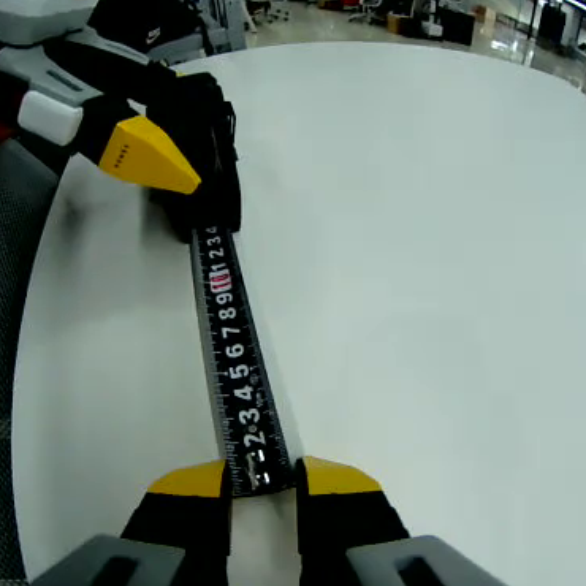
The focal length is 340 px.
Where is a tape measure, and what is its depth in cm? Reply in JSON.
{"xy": [246, 410], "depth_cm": 12.8}
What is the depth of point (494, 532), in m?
0.10
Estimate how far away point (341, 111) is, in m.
0.28
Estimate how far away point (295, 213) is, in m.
0.21
